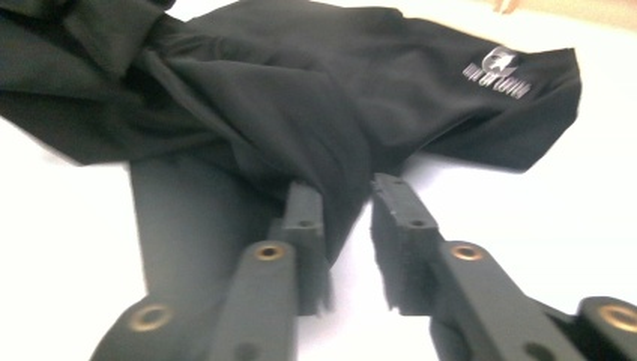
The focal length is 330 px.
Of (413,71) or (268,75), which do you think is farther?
(413,71)

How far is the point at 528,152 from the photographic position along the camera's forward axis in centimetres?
19.5

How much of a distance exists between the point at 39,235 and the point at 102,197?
3.5 centimetres

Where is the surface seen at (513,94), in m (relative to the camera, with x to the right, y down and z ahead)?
(0.132, -0.058, 0.220)

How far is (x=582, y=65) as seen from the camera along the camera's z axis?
29.1 cm

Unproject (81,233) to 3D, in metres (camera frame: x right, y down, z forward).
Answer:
(-0.131, 0.030, 0.179)

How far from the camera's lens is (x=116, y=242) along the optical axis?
0.176m

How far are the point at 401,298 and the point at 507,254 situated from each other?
0.118m

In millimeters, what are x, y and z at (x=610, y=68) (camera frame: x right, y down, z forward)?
(259, -99, 287)

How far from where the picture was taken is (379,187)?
0.097m

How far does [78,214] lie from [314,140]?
148mm

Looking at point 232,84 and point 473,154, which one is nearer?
point 232,84

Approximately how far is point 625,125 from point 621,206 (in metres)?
0.075

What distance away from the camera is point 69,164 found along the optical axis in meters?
0.210

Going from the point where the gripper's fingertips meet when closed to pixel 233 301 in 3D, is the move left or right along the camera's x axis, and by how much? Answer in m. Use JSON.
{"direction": "left", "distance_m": 0.023}

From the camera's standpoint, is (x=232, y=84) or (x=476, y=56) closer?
(x=232, y=84)

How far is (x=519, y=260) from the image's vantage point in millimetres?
163

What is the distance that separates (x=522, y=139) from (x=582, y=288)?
0.085 m

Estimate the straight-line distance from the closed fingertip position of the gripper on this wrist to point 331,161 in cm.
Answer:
3.3

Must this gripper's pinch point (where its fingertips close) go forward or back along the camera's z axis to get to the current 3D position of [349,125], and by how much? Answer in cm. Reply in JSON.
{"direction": "forward", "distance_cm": 4.5}

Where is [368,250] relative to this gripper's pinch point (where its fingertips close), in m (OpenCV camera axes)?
(0.018, 0.030, 0.058)

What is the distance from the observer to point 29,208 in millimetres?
190

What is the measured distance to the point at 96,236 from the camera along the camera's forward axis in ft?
0.584

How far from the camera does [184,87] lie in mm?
147

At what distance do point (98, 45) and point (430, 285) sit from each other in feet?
0.607
